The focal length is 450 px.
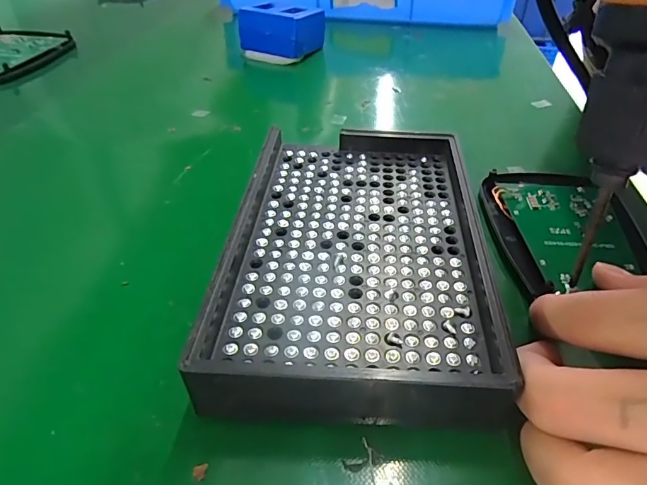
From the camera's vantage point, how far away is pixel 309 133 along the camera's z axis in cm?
59.9

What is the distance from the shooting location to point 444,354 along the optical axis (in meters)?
0.131

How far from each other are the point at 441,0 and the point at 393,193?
312 millimetres

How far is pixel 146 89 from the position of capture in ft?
2.036

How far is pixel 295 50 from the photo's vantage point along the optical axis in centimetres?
34.4

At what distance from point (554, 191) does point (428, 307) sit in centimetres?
10.9

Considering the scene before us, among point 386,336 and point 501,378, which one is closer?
point 501,378

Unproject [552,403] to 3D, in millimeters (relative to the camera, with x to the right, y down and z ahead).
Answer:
(55, 39, 104)

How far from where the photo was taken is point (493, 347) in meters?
0.132

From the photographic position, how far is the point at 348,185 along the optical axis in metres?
0.199

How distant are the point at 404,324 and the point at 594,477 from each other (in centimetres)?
6.3

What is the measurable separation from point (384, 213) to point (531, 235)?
6.4 centimetres

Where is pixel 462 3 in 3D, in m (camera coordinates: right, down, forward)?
(0.131, -0.225, 0.415)

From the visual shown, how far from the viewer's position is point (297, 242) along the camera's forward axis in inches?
6.71

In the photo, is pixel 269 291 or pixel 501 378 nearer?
pixel 501 378

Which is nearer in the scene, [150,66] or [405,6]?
[405,6]

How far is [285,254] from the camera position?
0.166 m

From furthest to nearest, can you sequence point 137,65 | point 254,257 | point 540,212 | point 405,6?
point 137,65 → point 405,6 → point 540,212 → point 254,257

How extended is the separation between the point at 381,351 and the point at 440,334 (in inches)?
0.76

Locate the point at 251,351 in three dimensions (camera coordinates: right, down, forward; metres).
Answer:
(-0.021, 0.032, 0.134)

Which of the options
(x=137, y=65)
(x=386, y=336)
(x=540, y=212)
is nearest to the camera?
(x=386, y=336)

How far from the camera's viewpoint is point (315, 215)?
0.600ft

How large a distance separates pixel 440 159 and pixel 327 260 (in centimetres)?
8.8
